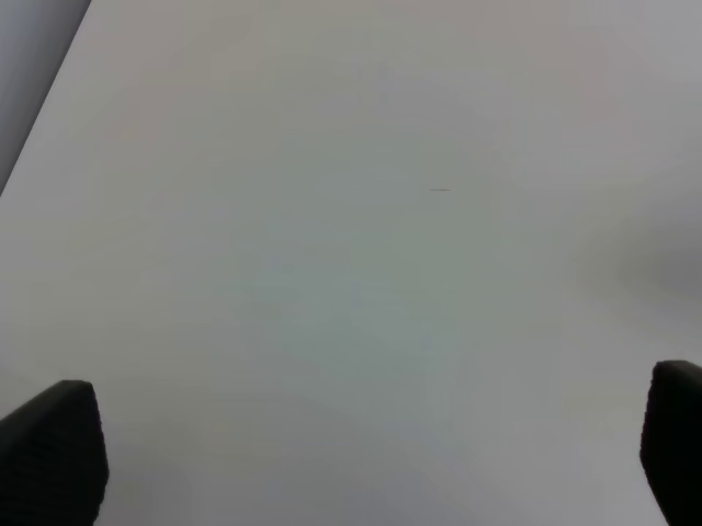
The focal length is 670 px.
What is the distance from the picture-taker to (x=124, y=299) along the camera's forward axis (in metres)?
0.41

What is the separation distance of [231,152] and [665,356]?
311mm

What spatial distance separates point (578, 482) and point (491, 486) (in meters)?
0.05

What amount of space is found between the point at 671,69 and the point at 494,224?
8.32 inches

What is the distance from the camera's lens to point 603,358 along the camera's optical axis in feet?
1.29

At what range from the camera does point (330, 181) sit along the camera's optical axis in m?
0.46

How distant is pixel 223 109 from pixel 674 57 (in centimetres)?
35.2

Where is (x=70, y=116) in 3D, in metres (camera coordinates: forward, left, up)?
(0.496, 0.208, 0.109)

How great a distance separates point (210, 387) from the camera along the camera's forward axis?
1.254ft

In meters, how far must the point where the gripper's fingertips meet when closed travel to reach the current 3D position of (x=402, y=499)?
0.25

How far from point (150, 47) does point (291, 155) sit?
162 mm

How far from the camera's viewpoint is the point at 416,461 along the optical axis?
1.181 ft

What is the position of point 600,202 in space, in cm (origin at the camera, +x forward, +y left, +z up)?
(45.4, -16.6, 4.2)

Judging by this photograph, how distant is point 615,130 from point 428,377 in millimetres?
241

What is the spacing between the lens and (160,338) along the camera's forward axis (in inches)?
15.72

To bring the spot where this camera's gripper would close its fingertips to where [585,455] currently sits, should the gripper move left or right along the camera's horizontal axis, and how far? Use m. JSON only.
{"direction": "right", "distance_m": 0.120}

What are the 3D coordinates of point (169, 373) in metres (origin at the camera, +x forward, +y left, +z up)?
(0.387, 0.106, -0.063)

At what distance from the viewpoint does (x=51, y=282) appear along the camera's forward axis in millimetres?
419

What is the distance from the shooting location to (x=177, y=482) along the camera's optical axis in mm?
354

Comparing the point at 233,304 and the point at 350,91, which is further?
the point at 350,91

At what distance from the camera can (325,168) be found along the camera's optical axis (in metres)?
0.47

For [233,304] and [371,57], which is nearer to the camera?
[233,304]

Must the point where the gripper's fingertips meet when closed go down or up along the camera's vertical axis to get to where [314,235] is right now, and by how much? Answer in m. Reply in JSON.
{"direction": "up", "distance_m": 0.047}

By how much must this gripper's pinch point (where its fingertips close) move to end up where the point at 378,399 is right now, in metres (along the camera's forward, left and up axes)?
(0.258, -0.010, -0.049)
